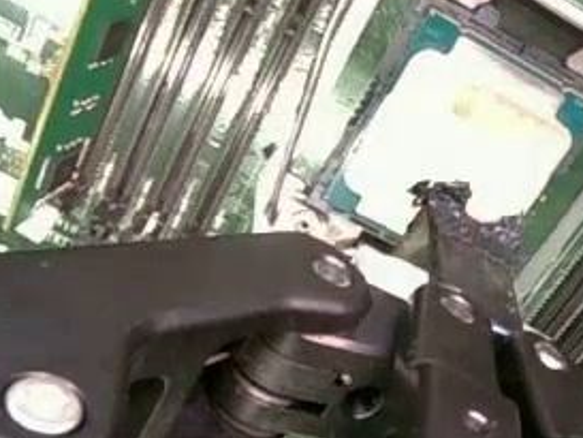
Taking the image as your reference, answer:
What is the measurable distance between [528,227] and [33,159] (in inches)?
4.60

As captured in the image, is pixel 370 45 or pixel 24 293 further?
pixel 370 45

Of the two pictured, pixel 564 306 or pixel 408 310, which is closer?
pixel 408 310

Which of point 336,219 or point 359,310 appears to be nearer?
point 359,310

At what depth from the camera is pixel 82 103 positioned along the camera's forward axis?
0.627ft

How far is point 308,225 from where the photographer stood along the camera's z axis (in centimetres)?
21.3

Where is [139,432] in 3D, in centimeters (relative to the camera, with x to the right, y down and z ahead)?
(-1.7, 2.4, 9.6)

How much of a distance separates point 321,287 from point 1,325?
4.3 cm

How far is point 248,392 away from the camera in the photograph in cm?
10.8

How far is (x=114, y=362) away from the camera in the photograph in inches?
3.14

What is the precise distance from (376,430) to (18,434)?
49 mm

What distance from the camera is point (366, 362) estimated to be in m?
0.11

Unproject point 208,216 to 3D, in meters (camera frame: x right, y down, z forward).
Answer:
(-0.021, 0.000, 0.220)

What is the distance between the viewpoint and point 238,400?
10.8cm

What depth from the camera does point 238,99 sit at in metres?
0.20

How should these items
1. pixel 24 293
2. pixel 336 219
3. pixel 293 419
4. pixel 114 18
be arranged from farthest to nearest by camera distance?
pixel 336 219, pixel 114 18, pixel 293 419, pixel 24 293

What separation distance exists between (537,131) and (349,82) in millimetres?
45

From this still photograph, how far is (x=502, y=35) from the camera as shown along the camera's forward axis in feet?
0.62

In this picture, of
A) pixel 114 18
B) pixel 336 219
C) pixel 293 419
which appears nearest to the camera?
pixel 293 419

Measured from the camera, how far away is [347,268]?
0.12 m

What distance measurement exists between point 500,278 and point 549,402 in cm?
3.9

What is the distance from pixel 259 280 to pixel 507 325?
4.5cm

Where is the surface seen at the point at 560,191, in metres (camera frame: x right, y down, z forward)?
(0.066, -0.007, 0.206)
